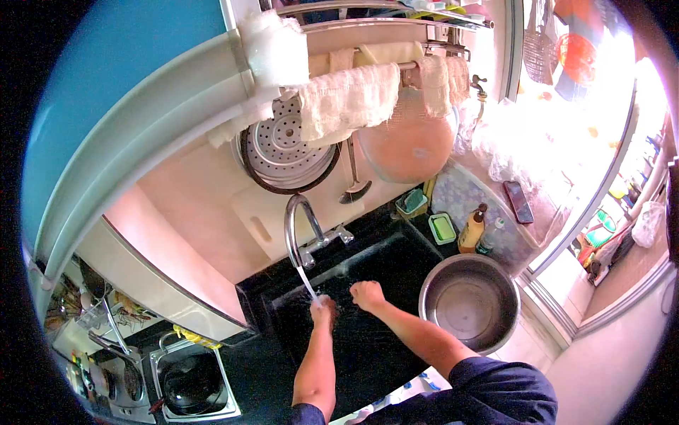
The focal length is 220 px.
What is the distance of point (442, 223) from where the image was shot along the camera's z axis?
32.18 inches

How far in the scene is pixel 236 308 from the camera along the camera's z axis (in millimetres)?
598

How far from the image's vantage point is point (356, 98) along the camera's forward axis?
1.120 ft

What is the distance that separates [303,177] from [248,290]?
19.77 inches

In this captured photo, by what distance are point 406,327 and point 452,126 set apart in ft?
1.694

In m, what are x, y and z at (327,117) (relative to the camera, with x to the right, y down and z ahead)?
(-0.043, -0.164, 0.347)

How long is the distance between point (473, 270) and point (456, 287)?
82mm

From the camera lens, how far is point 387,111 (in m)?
0.393

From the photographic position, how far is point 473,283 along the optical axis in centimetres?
61.0

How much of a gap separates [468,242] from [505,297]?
0.244 metres

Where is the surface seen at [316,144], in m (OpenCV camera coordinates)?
(-0.070, -0.134, 0.410)

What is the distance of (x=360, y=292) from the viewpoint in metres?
0.588

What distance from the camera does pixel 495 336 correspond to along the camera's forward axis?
481 mm

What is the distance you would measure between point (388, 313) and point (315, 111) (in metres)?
0.478

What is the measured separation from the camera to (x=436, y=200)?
890 mm

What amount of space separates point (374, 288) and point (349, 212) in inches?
10.88

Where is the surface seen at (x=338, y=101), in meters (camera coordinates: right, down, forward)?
(-0.024, -0.186, 0.331)

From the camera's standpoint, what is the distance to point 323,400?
0.997 feet
